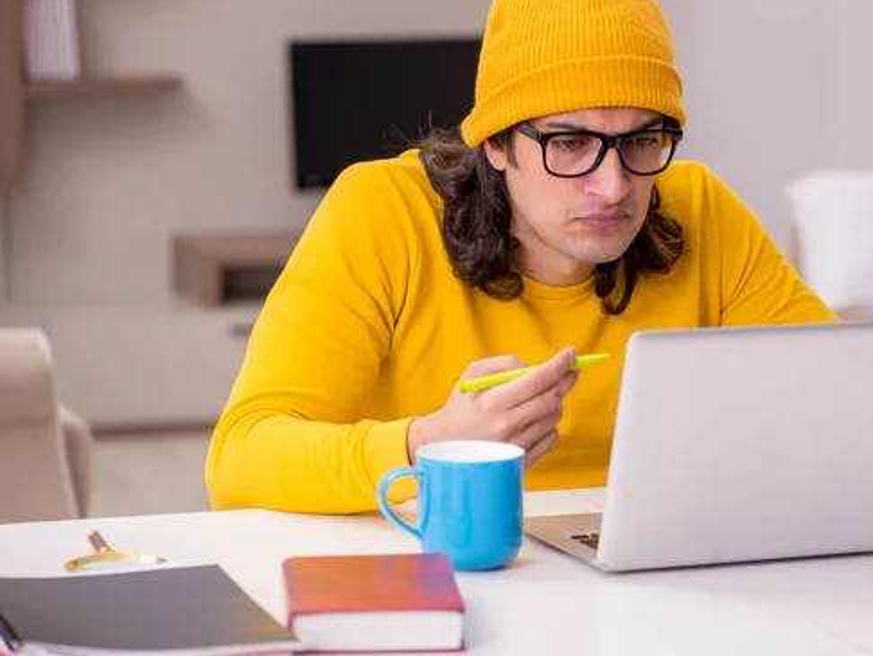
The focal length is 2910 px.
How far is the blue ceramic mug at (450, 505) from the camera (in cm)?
228.5
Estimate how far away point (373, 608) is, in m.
2.104
